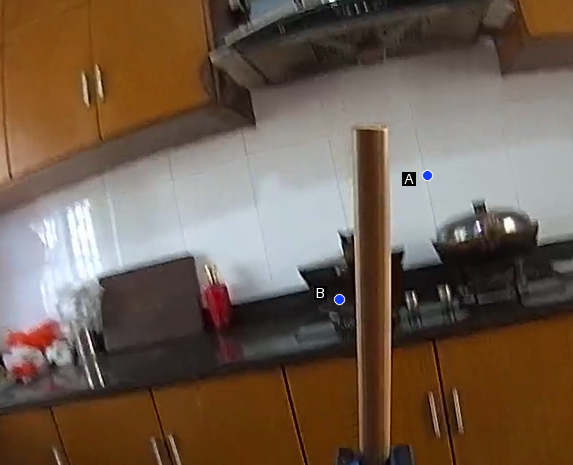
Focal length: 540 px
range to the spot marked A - 1.73 m
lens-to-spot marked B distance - 1.51 m
